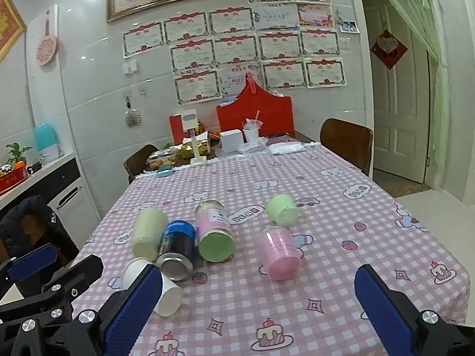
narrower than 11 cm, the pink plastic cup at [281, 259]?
yes
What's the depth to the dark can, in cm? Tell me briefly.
Looks like 36.8 cm.
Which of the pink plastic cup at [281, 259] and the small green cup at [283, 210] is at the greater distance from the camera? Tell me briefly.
Looks like the small green cup.
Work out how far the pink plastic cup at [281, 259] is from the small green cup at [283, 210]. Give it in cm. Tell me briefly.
Approximately 14.9 cm.
